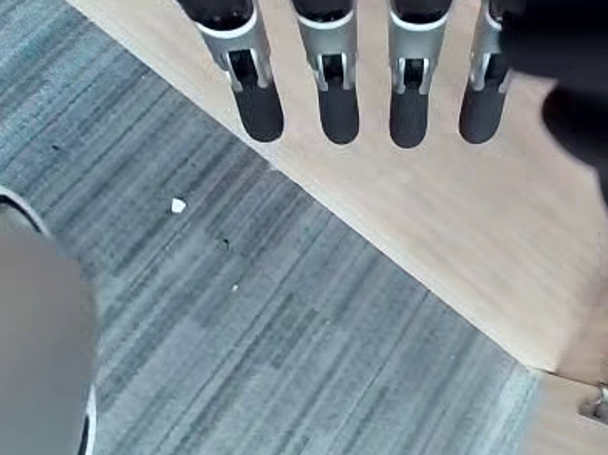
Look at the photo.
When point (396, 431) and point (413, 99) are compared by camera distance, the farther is point (396, 431).
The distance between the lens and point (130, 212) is 59.2 centimetres.
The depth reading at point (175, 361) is 58.2 centimetres.
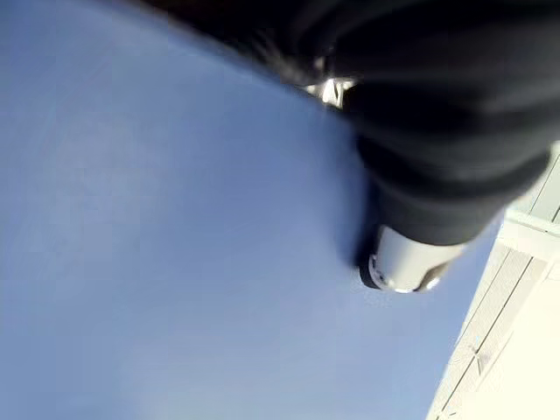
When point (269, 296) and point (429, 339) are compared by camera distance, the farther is point (429, 339).
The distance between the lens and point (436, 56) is 3.6 centimetres.
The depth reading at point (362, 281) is 11.3 centimetres.
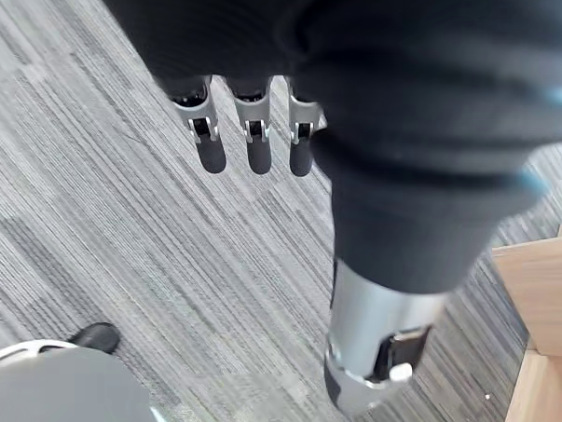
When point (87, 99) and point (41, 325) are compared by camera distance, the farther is point (87, 99).
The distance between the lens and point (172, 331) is 53.7 centimetres.
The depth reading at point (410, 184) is 4.5 centimetres.
